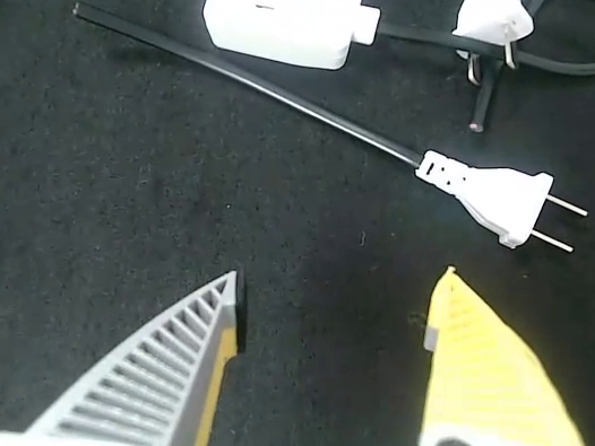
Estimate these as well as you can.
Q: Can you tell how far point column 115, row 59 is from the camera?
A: ~18 centimeters
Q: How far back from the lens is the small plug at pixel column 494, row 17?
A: ~17 centimeters
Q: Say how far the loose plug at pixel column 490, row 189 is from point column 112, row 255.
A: ~13 centimeters
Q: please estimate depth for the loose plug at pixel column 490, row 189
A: ~16 centimeters
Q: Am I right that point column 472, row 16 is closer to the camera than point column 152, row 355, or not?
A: No
